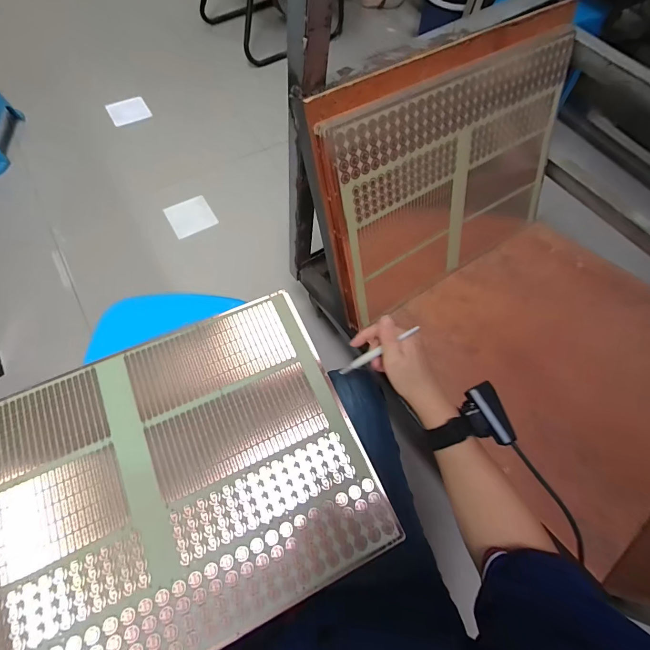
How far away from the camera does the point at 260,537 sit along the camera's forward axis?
44.3 cm

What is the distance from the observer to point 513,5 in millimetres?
614

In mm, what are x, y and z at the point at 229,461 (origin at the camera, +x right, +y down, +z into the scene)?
(-133, 189, 479)

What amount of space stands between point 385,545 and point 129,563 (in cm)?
31.9

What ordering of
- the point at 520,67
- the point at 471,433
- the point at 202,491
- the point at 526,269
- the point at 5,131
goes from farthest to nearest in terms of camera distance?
1. the point at 5,131
2. the point at 526,269
3. the point at 520,67
4. the point at 202,491
5. the point at 471,433

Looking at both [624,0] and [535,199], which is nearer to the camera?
[535,199]

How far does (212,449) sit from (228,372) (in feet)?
0.366

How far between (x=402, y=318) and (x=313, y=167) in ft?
1.244

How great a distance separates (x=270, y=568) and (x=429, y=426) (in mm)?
266

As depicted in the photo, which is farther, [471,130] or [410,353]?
[471,130]

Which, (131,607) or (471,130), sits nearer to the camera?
(131,607)

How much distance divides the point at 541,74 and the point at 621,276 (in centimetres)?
46.8

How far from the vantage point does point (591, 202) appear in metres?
0.863

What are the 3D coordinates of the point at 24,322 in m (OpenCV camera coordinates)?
(-0.888, -0.008, 1.020)

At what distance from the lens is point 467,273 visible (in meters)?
0.868

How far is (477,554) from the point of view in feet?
1.252

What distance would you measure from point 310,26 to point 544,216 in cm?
87.8

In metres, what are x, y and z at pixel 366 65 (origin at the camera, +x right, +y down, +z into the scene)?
(0.064, -0.401, 0.533)

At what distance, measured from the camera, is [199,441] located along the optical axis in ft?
1.599

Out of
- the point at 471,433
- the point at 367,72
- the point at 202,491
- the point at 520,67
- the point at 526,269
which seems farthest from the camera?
the point at 526,269

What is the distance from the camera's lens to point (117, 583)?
417mm

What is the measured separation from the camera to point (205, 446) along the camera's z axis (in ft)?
1.588

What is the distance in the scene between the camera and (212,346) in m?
0.545
